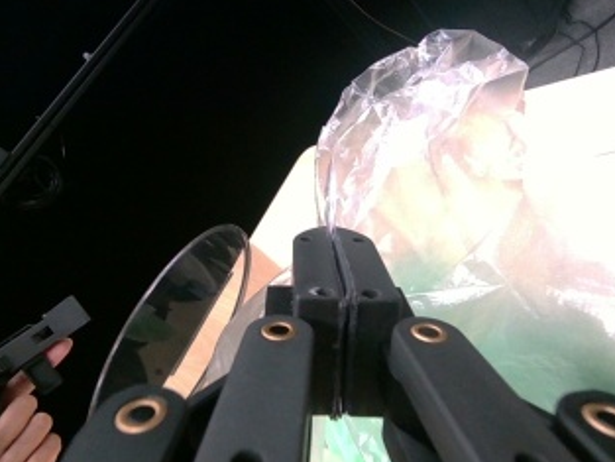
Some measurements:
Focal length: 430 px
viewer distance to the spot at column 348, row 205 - 5.6 inches
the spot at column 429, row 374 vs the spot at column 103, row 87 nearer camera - The spot at column 429, row 374
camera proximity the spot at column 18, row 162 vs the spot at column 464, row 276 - The spot at column 464, row 276
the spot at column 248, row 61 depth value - 47.3 inches
